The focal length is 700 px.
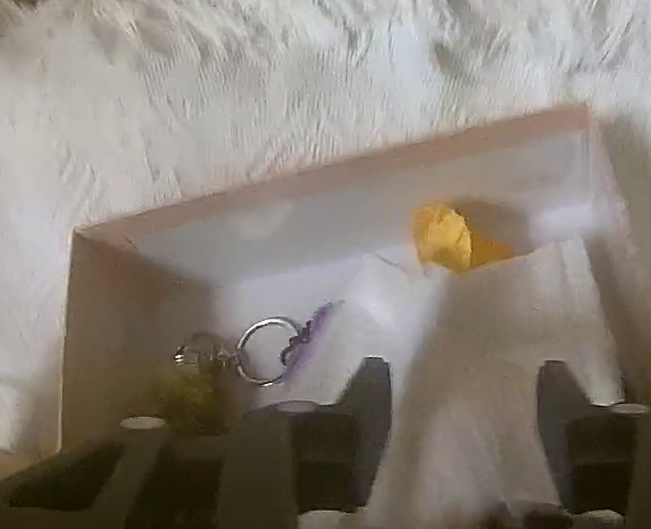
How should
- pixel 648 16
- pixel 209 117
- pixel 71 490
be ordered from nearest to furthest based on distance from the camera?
1. pixel 71 490
2. pixel 648 16
3. pixel 209 117

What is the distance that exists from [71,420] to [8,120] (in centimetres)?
14.1

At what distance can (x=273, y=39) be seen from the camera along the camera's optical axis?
0.272 meters

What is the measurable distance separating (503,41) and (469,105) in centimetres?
2.8

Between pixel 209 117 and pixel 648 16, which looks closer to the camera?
pixel 648 16

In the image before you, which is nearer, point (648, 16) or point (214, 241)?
point (648, 16)

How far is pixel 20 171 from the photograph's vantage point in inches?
11.74

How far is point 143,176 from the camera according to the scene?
279 mm

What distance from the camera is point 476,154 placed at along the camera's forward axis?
0.236 m

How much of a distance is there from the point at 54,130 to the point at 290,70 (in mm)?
106

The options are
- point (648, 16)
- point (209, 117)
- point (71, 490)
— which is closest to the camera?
point (71, 490)

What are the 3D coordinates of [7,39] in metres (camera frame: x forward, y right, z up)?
(0.289, -0.152, 0.099)

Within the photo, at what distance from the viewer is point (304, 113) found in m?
0.270

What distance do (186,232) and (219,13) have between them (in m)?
0.090

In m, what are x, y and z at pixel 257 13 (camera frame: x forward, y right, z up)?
(0.271, -0.030, 0.100)

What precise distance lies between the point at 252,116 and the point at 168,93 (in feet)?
0.117

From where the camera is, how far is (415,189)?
0.252m

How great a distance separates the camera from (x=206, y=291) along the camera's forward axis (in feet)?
0.991

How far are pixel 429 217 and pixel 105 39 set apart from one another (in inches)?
5.98

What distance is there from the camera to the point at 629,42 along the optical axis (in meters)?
0.235

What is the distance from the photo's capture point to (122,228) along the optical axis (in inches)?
10.22

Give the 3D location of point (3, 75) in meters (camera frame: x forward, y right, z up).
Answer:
(0.284, -0.148, 0.080)

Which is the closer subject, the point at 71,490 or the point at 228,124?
the point at 71,490
